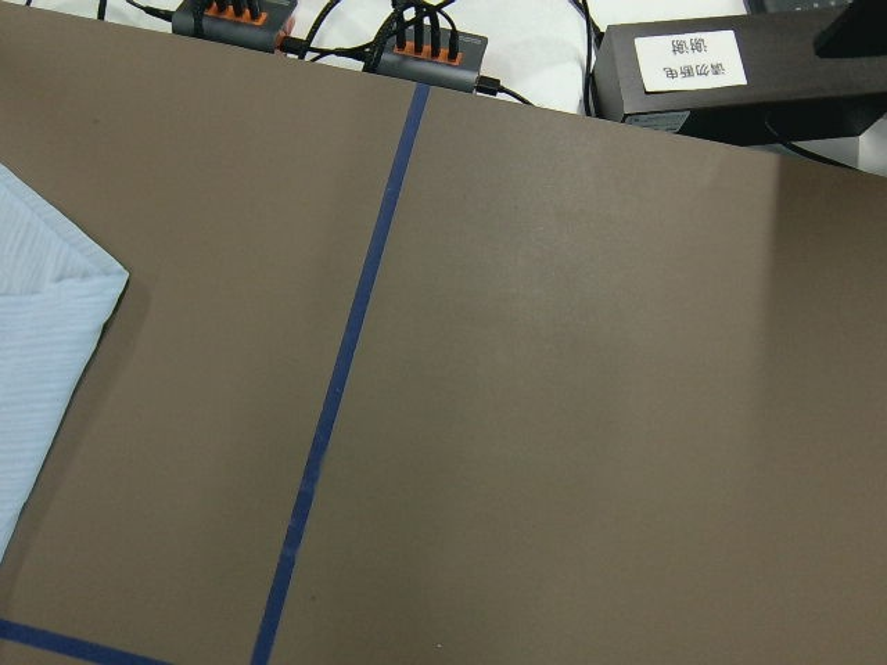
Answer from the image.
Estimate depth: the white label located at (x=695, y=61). 49.8 centimetres
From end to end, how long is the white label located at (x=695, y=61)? 8.0 centimetres
